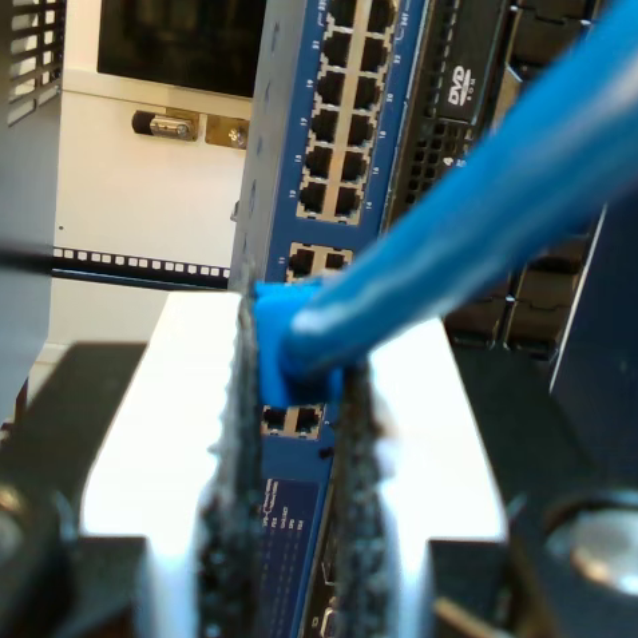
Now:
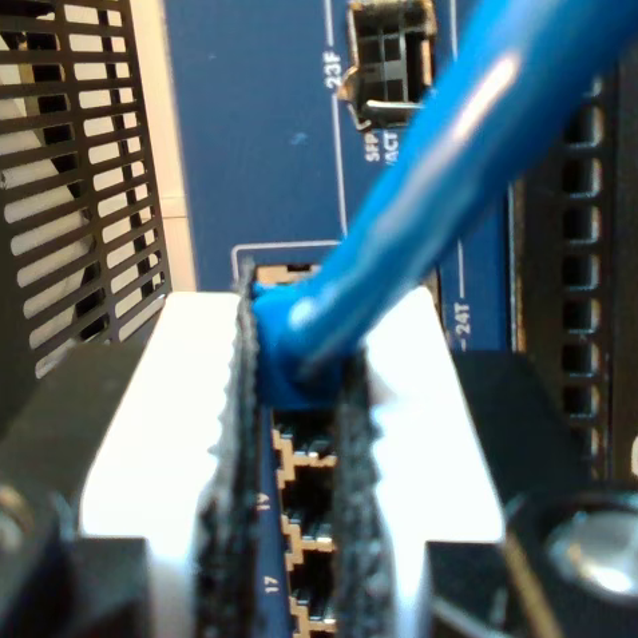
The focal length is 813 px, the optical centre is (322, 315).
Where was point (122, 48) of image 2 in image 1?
out of view
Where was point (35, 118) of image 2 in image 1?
out of view
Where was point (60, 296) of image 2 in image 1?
[27, 70]
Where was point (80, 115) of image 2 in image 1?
out of view
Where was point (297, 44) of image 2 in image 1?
out of view
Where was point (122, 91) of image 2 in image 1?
out of view
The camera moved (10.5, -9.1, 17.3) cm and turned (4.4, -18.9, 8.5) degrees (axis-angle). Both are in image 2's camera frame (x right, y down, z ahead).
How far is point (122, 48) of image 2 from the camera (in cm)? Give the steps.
Same point in image 1: out of view, so can't triangulate
Depth by eye: about 48.9 cm
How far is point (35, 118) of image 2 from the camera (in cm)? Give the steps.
Same point in image 1: out of view, so can't triangulate
Depth by eye: about 37.7 cm
